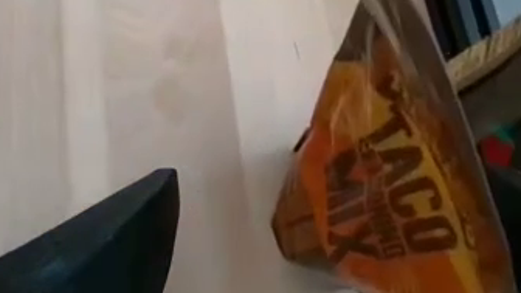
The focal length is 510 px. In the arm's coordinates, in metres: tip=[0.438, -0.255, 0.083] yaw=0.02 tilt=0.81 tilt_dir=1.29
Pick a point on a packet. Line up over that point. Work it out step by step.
Packet: at (385, 219)
Spot straight below the gripper: (236, 244)
Offset right in the image ≈ 0.019 m
Offset up in the image ≈ -0.003 m
Image right, in the arm's axes = (cos(yaw), sin(yaw)) = (cos(0.02), sin(0.02)) = (1.000, 0.020)
Image up, in the arm's axes = (-sin(yaw), cos(yaw)) = (-0.020, 1.000)
Move = offset right · image right + offset up · image up = 0.019 · (1.000, 0.020) + (-0.003) · (-0.020, 1.000) = (0.019, -0.003) m
Goal = tip + move = (0.438, -0.255) + (0.019, -0.003) = (0.457, -0.258) m
Length of the move = √(0.019² + (-0.003)²) = 0.019 m
Lined up before the move (within 0.02 m)? 0.019 < 0.02, so yes
